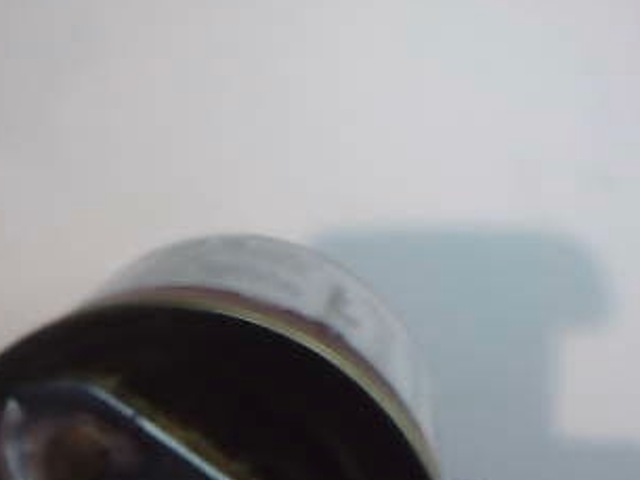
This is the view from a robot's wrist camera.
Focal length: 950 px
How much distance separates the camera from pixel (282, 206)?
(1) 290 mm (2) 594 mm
1
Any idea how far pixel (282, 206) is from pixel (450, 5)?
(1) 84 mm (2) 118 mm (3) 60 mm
1
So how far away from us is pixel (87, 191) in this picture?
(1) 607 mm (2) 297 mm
2
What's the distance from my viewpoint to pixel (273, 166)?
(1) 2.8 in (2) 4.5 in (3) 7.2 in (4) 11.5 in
4
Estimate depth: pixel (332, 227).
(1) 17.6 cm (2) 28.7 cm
2
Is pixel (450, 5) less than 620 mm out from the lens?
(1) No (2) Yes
2
